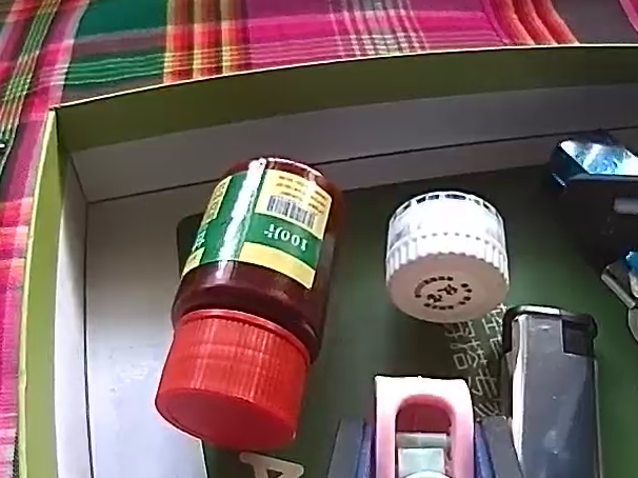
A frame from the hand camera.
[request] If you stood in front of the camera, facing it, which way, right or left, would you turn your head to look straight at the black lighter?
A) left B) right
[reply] A) left
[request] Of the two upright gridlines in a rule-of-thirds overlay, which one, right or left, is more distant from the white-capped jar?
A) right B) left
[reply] B) left
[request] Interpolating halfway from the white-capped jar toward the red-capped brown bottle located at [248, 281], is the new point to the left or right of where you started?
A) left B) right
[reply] A) left
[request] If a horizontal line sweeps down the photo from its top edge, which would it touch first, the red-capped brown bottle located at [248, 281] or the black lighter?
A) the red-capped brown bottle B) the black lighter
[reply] A) the red-capped brown bottle
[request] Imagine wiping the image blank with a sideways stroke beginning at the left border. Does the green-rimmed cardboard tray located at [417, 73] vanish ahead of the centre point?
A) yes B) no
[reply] B) no
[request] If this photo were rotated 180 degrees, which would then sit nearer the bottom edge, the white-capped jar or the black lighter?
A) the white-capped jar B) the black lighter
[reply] A) the white-capped jar
